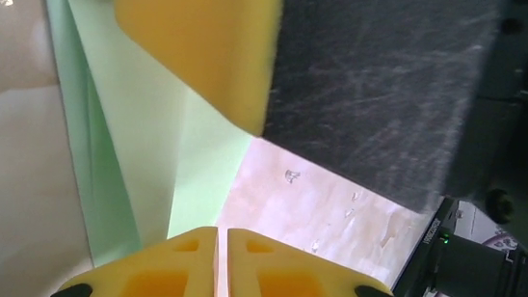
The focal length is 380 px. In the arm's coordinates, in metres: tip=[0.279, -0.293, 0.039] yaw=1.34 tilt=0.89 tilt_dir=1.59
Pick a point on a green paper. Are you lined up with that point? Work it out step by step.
Green paper: at (106, 205)
Where the gripper would land if lowered vertically: (159, 212)
Error right in the image ≈ -0.015 m
Error up in the image ≈ 0.009 m
Image right, in the arm's axes = (cos(yaw), sin(yaw)) = (cos(1.34), sin(1.34)) = (0.229, 0.973)
Image up, in the arm's axes = (-sin(yaw), cos(yaw)) = (-0.973, 0.229)
Move = error right × image right + error up × image up = -0.015 × (0.229, 0.973) + 0.009 × (-0.973, 0.229) = (-0.012, -0.013) m
New position = tip + move = (0.279, -0.293) + (-0.012, -0.013) = (0.267, -0.306) m
Length of the move = √((-0.012)² + (-0.013)²) = 0.018 m
Lined up (within 0.02 m)? 0.018 < 0.02, so yes
